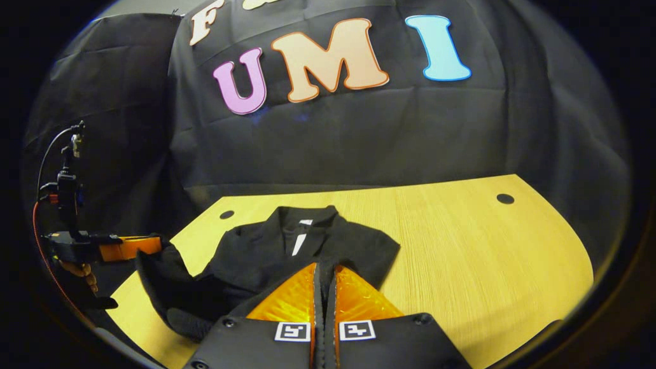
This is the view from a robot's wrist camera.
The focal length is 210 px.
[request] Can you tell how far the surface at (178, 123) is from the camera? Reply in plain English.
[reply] Seen from the camera, the surface at (178, 123) lies at a depth of 89.6 centimeters.
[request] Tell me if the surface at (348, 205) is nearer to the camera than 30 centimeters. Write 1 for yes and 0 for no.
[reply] 0
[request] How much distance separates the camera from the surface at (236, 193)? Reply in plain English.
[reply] As far as I can tell, the surface at (236, 193) is 99.9 centimeters from the camera.
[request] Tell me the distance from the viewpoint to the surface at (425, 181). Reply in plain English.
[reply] In camera coordinates, the surface at (425, 181) has a depth of 69.0 centimeters.
